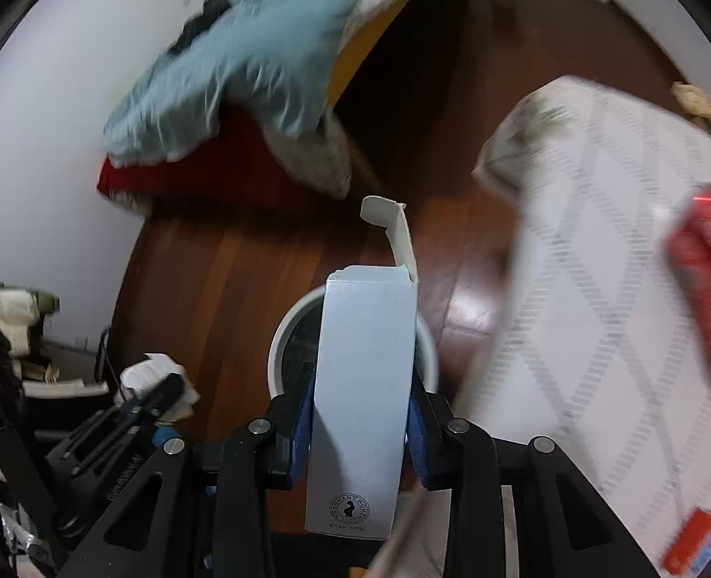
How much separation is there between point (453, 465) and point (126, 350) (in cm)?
174.8

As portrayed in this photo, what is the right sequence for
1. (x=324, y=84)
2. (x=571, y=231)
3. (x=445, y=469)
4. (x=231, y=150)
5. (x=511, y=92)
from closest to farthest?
(x=445, y=469)
(x=571, y=231)
(x=324, y=84)
(x=231, y=150)
(x=511, y=92)

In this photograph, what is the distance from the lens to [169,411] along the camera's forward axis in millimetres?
163

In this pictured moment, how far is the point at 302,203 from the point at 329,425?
0.685m

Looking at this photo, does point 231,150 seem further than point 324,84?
Yes

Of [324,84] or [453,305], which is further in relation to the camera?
[453,305]

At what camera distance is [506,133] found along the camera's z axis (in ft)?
0.915

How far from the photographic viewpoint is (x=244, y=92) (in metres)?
0.358

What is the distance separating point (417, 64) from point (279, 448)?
1.272 meters

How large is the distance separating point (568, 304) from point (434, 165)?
2.211 feet

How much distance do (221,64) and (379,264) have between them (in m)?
0.558

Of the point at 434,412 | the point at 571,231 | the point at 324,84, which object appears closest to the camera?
the point at 434,412

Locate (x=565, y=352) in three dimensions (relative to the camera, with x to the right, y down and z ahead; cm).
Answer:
(12.3, 3.6, 13.6)

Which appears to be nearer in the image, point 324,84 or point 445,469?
point 445,469

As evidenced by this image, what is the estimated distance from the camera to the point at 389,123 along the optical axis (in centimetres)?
83.4

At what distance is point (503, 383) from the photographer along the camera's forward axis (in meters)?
0.149

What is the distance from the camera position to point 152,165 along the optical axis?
75.1cm

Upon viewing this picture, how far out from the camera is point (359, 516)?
3.40 inches

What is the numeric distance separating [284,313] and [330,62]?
2.071 ft

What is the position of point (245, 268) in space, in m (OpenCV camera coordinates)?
(-0.366, -0.071, 0.923)

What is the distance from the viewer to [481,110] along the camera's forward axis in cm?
70.3

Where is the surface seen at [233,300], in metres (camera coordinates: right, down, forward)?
(-0.402, 0.037, 0.906)

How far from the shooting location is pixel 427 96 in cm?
80.5
